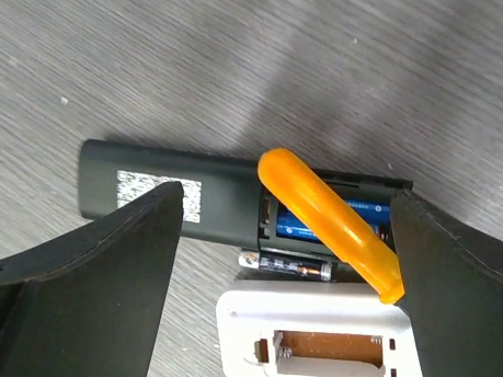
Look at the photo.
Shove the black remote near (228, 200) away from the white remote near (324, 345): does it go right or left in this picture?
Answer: left
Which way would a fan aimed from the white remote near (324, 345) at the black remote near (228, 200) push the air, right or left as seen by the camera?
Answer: left
